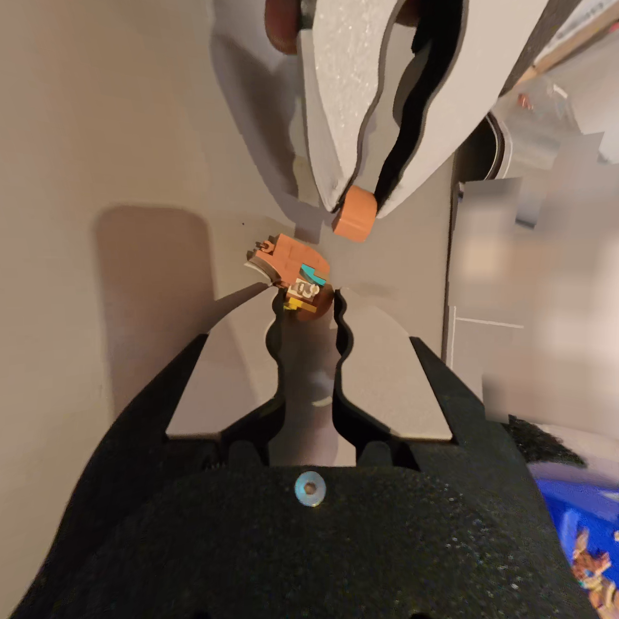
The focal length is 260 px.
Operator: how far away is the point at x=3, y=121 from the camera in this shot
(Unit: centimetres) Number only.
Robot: 11
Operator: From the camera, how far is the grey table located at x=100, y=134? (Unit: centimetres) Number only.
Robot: 12
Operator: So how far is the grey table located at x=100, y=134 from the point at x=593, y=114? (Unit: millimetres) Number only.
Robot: 444
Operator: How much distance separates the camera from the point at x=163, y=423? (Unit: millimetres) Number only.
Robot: 64
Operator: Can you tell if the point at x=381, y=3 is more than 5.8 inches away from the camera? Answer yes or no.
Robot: no
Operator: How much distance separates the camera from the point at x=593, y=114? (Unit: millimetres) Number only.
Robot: 275
